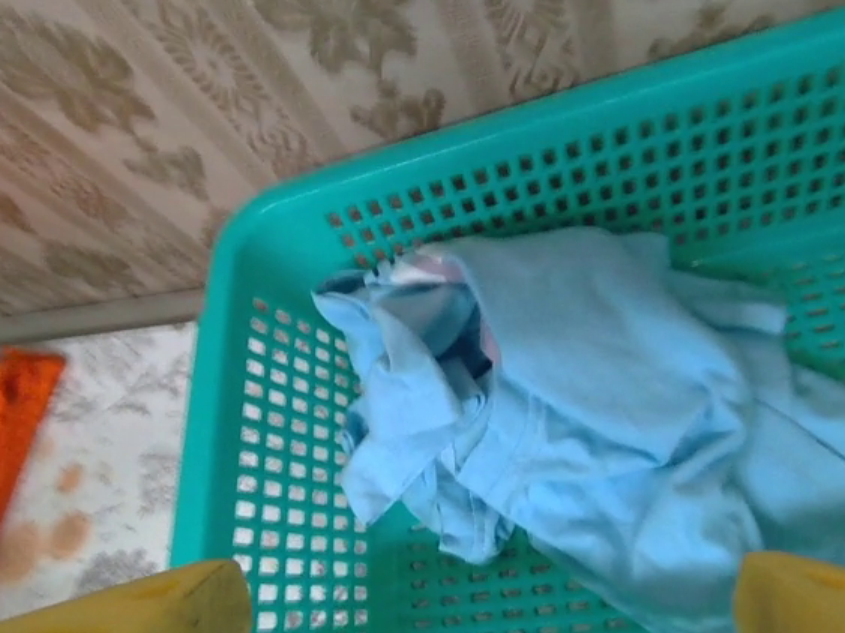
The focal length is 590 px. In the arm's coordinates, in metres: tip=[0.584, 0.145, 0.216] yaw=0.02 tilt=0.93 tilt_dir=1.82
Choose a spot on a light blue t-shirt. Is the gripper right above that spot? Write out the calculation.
Light blue t-shirt: pixel (601, 390)
Where the gripper would land: (617, 623)
Gap right in the image ≈ 0.010 m, ignoring height (the point only appears left of the landing spot because of the viewpoint)
Gap up in the image ≈ 0.082 m
Image right, in the arm's axes = (cos(yaw), sin(yaw)) = (cos(0.02), sin(0.02)) = (1.000, 0.020)
Image up, in the arm's axes = (-sin(yaw), cos(yaw)) = (-0.020, 1.000)
Move = gap right · image right + gap up · image up = 0.010 · (1.000, 0.020) + 0.082 · (-0.020, 1.000) = (0.008, 0.082) m
Target = tip + move = (0.584, 0.145) + (0.008, 0.082) = (0.592, 0.227) m
Length of the move = √(0.008² + 0.082²) = 0.082 m
Lined up (within 0.02 m)? 0.082 ≥ 0.02, so no
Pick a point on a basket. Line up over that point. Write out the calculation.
Basket: pixel (212, 390)
Where the gripper would land: (617, 623)
Gap right in the image ≈ -0.143 m
Gap up in the image ≈ 0.087 m
Image right, in the arm's axes = (cos(yaw), sin(yaw)) = (cos(0.02), sin(0.02)) = (1.000, 0.020)
Image up, in the arm's axes = (-sin(yaw), cos(yaw)) = (-0.020, 1.000)
Move = gap right · image right + gap up · image up = -0.143 · (1.000, 0.020) + 0.087 · (-0.020, 1.000) = (-0.145, 0.084) m
Target = tip + move = (0.584, 0.145) + (-0.145, 0.084) = (0.439, 0.229) m
Length of the move = √((-0.145)² + 0.084²) = 0.168 m
Lined up before the move (within 0.02 m)? 0.168 ≥ 0.02, so no
